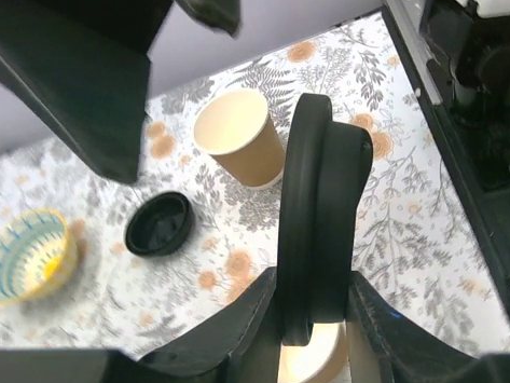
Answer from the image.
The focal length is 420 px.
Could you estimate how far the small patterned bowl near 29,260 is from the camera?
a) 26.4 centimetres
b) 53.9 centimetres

b

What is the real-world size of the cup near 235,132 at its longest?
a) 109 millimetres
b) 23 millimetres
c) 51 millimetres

a

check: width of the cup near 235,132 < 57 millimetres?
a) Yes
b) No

b

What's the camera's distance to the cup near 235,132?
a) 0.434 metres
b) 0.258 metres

a

